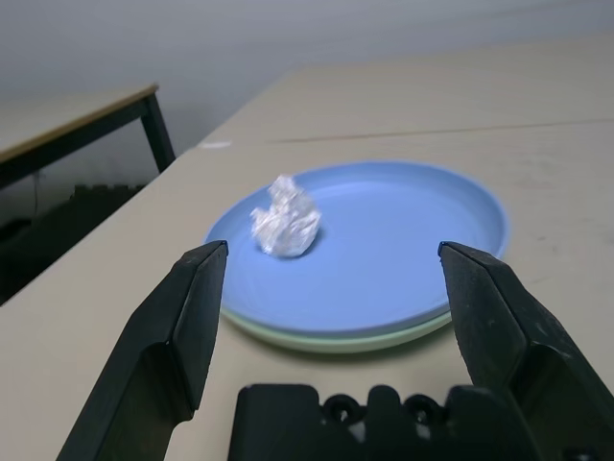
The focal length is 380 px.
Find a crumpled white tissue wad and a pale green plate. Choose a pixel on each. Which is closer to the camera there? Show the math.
Crumpled white tissue wad: pixel (285, 218), depth: about 25.9 cm
Pale green plate: pixel (336, 343), depth: about 17.7 cm
Depths: 17.7 < 25.9
Closer to the camera: pale green plate
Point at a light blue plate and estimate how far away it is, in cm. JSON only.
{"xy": [383, 246], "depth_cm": 26.2}
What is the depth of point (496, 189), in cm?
32.6
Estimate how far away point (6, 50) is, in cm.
151.9
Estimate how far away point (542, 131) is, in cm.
42.3
